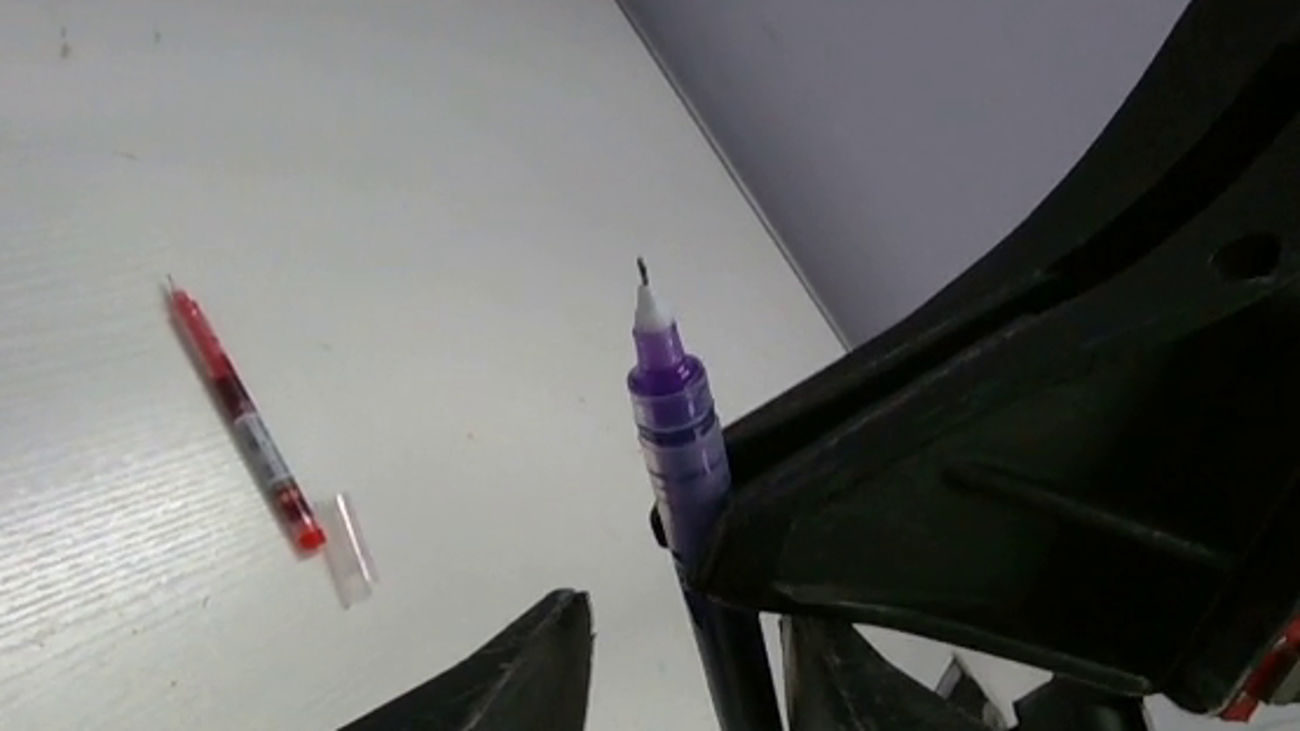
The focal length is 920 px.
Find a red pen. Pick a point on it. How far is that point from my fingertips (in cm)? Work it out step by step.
Where the fingertips would meet: pixel (682, 605), depth: about 14.9 cm
Red pen: pixel (272, 474), depth: about 35.3 cm
Forward = object depth - fingertip depth = 35.3 - 14.9 = 20.4 cm
Right of the fingertips: about -16.7 cm
Down from the fingertips: about -2.8 cm
Distance = sqrt(forward^2 + right^2 + down^2) = sqrt(20.4^2 + (-16.7)^2 + (-2.8)^2) = 26.5 cm
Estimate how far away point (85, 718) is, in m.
0.282
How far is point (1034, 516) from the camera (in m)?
0.130
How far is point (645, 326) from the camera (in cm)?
10.2
